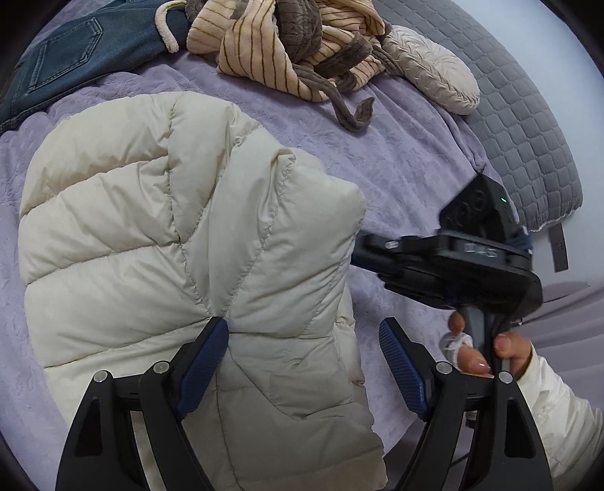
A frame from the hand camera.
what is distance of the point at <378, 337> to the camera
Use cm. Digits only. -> 26.8
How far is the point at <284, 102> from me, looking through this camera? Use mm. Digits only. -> 305
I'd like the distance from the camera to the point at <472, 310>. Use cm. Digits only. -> 13.0
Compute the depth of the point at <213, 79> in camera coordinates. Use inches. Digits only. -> 10.1
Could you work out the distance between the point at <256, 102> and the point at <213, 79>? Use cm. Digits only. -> 8.3
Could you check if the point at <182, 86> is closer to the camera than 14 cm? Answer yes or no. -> No
